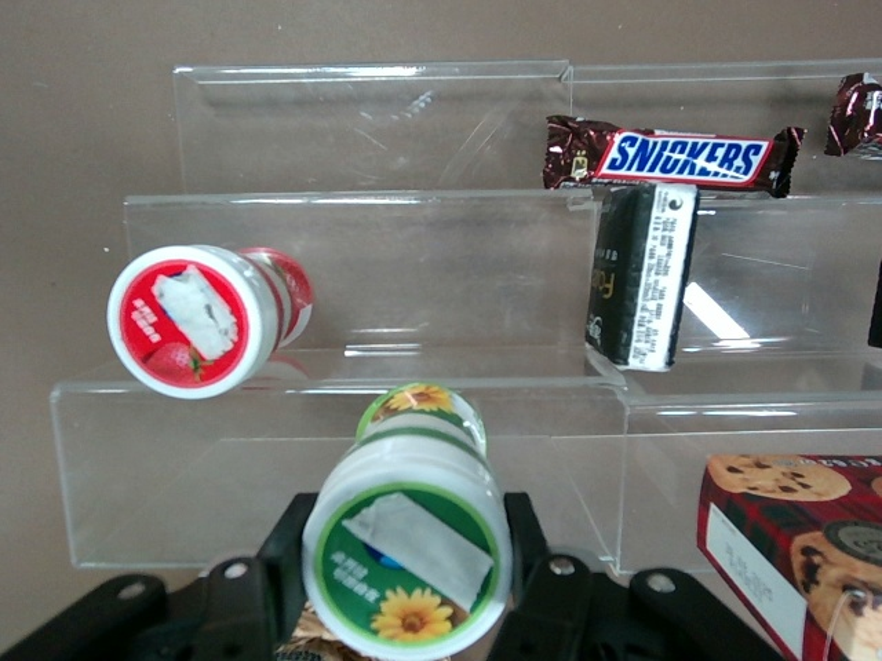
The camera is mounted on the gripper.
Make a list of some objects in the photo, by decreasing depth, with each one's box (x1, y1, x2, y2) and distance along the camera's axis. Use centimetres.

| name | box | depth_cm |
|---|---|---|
| clear acrylic tiered shelf | [52, 62, 882, 573] | 34.7 |
| Snickers chocolate bar | [543, 116, 805, 197] | 29.9 |
| black soap package | [586, 183, 699, 372] | 20.7 |
| red white round container | [107, 245, 311, 399] | 18.3 |
| red cookie box | [697, 454, 882, 661] | 15.8 |

